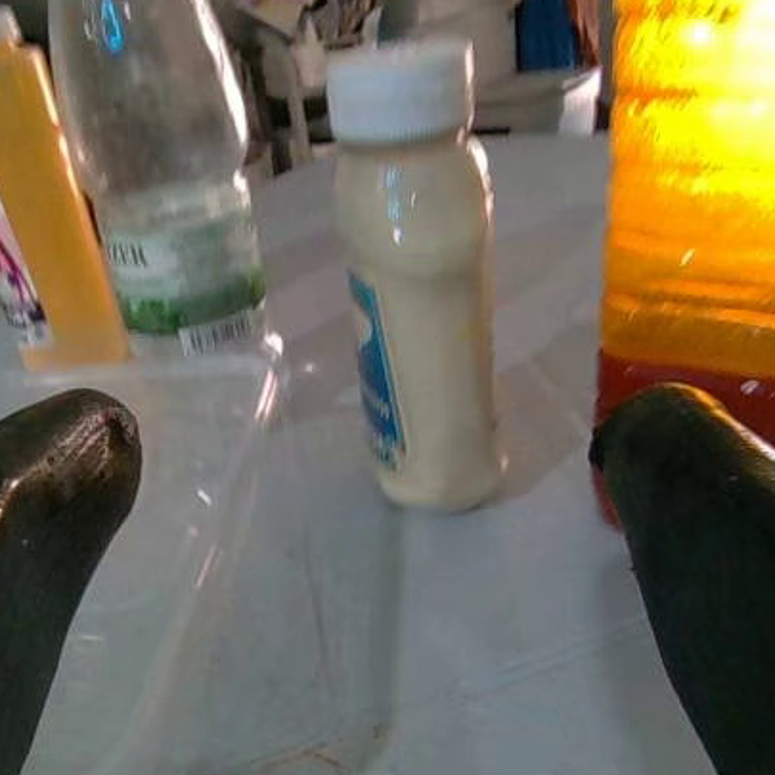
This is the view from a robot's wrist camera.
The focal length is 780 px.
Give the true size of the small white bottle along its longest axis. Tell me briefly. About 0.136 metres.
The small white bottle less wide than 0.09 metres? yes
